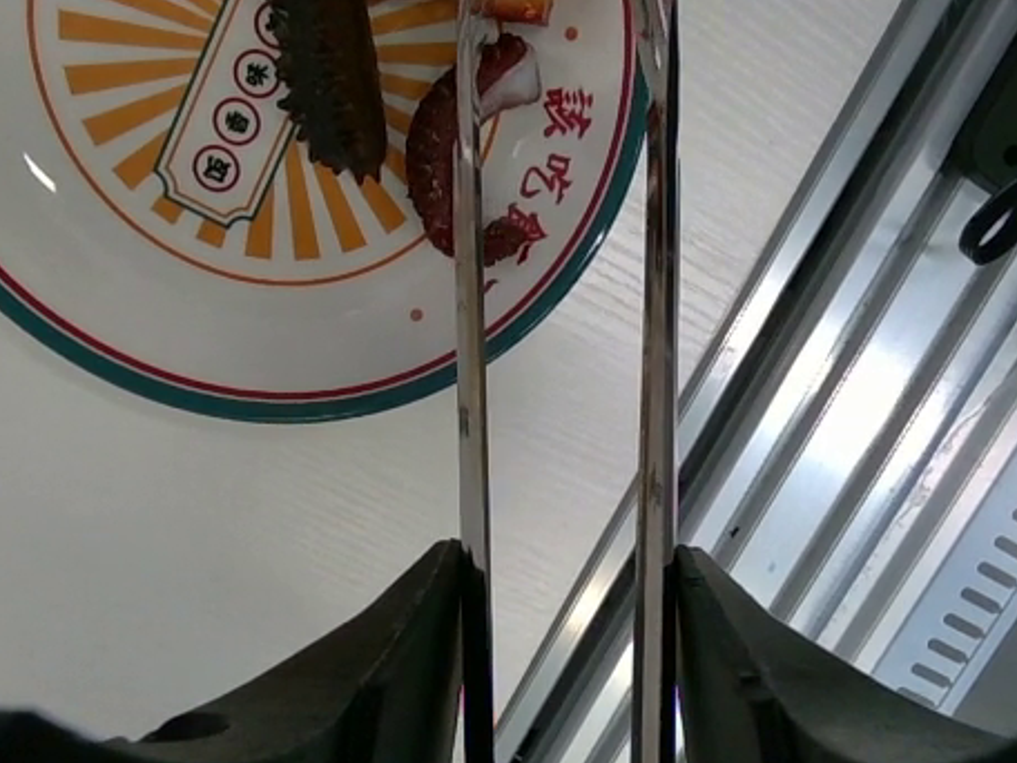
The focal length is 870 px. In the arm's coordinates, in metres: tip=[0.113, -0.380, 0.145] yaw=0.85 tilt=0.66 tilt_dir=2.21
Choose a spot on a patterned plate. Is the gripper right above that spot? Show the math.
Patterned plate: at (79, 130)
Going straight down, the gripper lands at: (512, 422)
Error right in the picture ~ -0.117 m
Error up in the picture ~ 0.085 m
Picture right, in the arm's axes = (cos(yaw), sin(yaw)) = (cos(0.85), sin(0.85)) = (0.660, 0.751)
Picture up, in the arm's axes = (-sin(yaw), cos(yaw)) = (-0.751, 0.660)
Move = error right * picture right + error up * picture up = -0.117 * (0.660, 0.751) + 0.085 * (-0.751, 0.660) = (-0.141, -0.032) m
Target = tip + move = (0.113, -0.380) + (-0.141, -0.032) = (-0.028, -0.412) m
Length of the move = sqrt((-0.141)**2 + (-0.032)**2) = 0.145 m
Lined up (within 0.02 m)? 0.145 >= 0.02, so no
